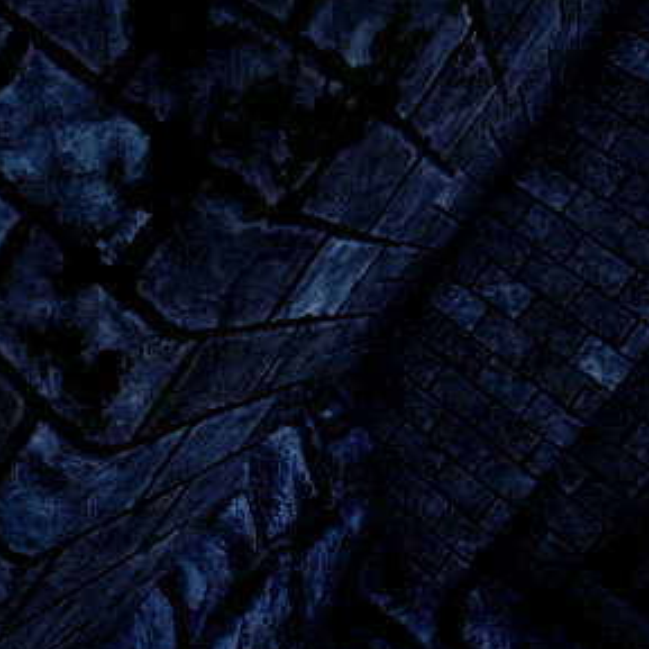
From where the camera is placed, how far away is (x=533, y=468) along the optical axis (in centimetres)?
367

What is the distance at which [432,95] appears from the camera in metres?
1.04

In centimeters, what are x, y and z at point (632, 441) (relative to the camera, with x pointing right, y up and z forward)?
(157, -58, 379)

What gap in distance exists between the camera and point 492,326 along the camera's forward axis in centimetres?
369

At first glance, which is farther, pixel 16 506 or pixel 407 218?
pixel 407 218

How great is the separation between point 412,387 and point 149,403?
299 centimetres

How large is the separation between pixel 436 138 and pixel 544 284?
8.36 feet

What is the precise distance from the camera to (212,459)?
4.65ft

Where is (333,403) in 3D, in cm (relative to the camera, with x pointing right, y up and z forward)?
(4, -37, 365)

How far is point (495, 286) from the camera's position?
3.67 meters

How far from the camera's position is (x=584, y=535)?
12.8 feet

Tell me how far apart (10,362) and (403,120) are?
0.63 meters

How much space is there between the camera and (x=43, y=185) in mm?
918

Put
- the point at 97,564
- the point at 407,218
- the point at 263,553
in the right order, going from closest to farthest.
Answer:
the point at 97,564
the point at 407,218
the point at 263,553

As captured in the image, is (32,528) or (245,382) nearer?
(32,528)

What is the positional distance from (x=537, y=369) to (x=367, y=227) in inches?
103

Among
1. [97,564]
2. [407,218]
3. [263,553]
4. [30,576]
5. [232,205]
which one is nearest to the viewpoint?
[232,205]

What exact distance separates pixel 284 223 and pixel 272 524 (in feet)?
6.43

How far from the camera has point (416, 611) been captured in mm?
3819

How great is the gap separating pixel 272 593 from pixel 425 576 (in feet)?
4.80

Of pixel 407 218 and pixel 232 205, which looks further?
pixel 407 218

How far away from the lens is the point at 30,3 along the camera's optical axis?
911 millimetres

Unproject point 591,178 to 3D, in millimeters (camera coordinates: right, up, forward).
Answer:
(1310, 730, 3489)
